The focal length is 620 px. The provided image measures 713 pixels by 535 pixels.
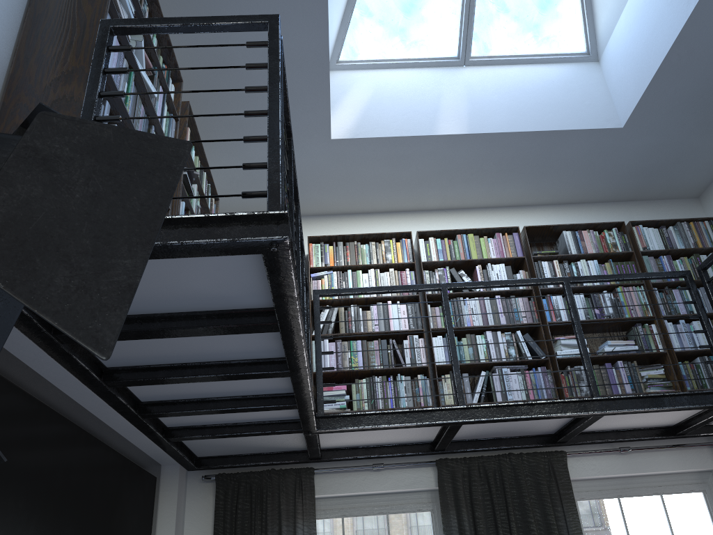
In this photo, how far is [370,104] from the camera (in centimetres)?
476

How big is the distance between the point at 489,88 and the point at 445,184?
848 millimetres

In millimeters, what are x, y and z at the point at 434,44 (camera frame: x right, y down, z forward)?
(625, -1583, 4921)

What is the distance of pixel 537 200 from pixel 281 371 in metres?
3.56

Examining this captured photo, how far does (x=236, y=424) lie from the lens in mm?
3615

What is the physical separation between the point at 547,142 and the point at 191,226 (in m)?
3.71

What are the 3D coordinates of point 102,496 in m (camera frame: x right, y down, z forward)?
(-1.26, 1.26, 3.07)

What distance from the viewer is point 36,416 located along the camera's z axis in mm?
2425

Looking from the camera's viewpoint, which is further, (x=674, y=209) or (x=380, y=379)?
(x=674, y=209)

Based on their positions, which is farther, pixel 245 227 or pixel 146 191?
pixel 245 227

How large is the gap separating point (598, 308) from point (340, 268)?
2038mm

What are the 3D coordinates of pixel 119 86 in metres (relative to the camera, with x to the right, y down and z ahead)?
(-0.93, -0.62, 2.43)

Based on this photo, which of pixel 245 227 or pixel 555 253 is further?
pixel 555 253

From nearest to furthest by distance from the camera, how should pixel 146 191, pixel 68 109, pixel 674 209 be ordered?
pixel 146 191
pixel 68 109
pixel 674 209

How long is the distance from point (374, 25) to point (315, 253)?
185 cm

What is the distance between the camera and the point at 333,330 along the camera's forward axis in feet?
15.7

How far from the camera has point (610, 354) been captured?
15.1ft

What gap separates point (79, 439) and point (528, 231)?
374 cm

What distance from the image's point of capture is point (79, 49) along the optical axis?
2.14 meters

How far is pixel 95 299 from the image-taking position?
417 millimetres

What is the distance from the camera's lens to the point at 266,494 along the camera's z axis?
13.8 ft

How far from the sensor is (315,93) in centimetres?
416

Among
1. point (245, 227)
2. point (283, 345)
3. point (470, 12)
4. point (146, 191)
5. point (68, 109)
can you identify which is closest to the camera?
point (146, 191)
